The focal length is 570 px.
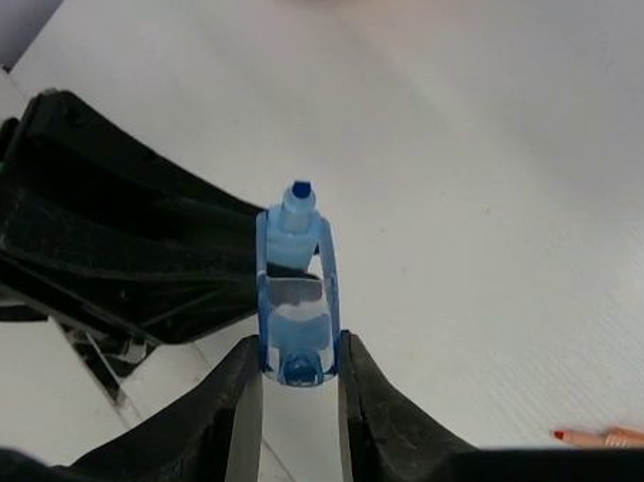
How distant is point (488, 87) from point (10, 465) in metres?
0.44

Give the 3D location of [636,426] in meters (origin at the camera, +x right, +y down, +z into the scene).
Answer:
(0.210, 0.124, 0.368)

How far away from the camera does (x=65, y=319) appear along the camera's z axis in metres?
0.23

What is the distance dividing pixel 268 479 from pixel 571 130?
35.9cm

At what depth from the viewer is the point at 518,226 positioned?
0.41 meters

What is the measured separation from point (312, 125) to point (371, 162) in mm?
62

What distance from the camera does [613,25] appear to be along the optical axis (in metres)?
0.40

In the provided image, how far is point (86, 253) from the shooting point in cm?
20.4

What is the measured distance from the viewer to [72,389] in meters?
0.54

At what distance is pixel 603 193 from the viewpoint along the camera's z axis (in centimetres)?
39.3

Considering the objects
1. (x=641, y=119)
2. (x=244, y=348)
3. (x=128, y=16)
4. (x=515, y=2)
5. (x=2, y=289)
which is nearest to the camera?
(x=244, y=348)

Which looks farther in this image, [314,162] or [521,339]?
[314,162]

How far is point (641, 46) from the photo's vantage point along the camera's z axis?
39.5cm

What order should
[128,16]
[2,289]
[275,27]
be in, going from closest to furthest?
[2,289]
[275,27]
[128,16]

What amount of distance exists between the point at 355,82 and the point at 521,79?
0.13 meters

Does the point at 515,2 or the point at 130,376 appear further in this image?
the point at 130,376

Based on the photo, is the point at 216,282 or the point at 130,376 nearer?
the point at 216,282

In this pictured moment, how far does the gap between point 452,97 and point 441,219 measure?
0.308 feet

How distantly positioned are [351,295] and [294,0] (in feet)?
0.85

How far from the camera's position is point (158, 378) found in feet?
1.68

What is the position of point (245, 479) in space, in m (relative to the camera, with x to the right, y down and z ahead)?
(-0.015, 0.046, 0.107)

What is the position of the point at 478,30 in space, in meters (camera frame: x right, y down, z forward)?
(0.119, -0.160, 0.438)

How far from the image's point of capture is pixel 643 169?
38.6 cm
